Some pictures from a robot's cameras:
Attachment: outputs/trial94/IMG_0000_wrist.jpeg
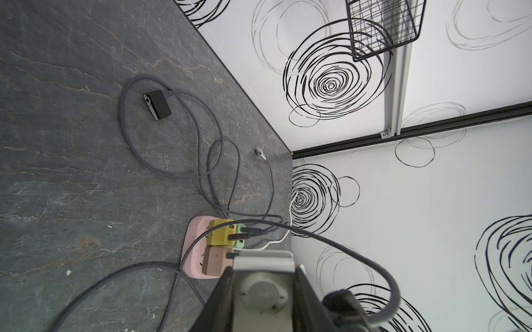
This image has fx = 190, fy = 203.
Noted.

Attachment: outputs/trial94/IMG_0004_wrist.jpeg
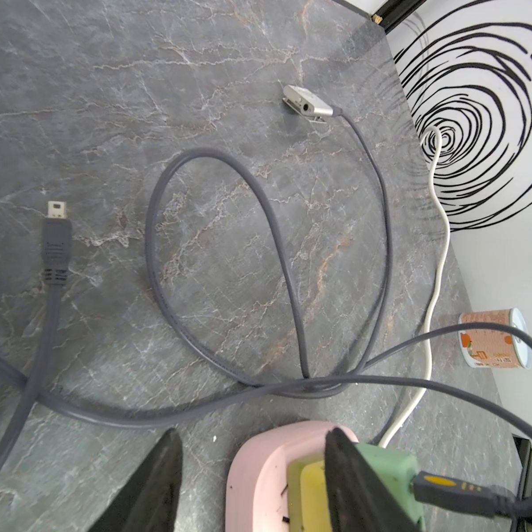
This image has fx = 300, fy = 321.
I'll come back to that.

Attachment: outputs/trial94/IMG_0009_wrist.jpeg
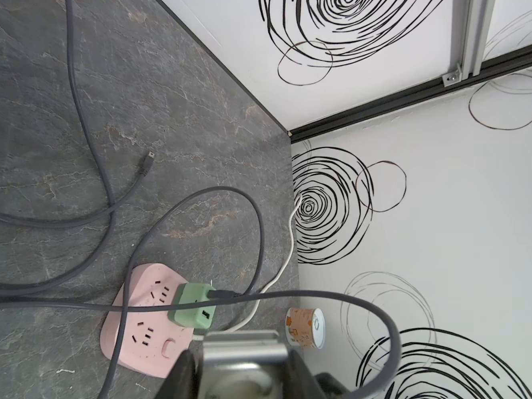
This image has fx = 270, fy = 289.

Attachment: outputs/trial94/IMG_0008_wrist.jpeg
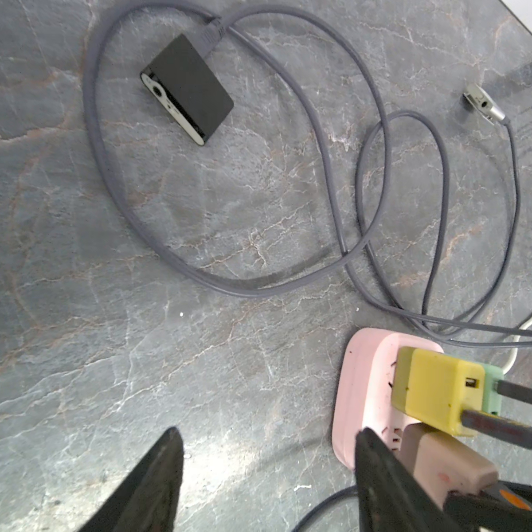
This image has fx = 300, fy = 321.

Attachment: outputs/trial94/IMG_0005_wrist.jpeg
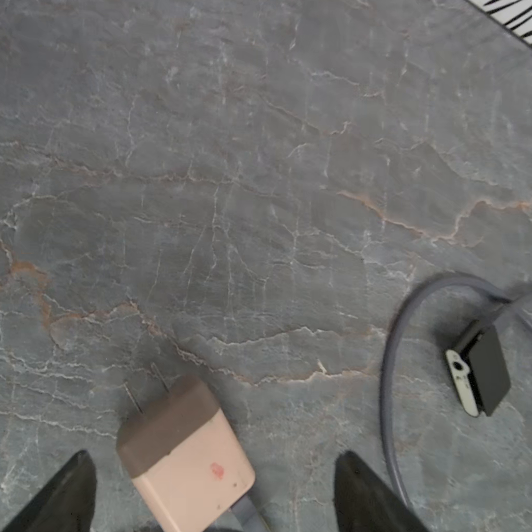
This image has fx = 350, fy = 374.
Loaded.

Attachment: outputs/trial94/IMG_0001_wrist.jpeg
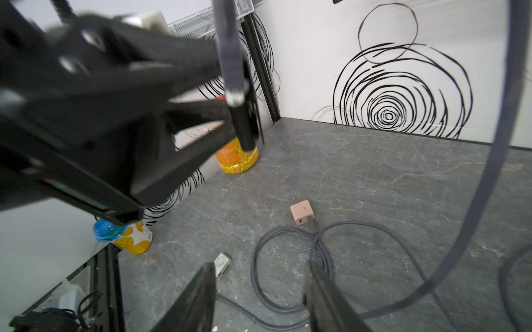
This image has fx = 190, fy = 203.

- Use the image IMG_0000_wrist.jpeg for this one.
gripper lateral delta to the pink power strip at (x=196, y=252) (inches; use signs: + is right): -4
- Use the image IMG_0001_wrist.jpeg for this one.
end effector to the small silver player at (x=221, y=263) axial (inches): 7
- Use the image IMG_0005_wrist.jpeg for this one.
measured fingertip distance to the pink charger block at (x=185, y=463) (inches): 2
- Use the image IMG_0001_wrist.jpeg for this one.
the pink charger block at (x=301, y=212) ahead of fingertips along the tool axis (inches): 9
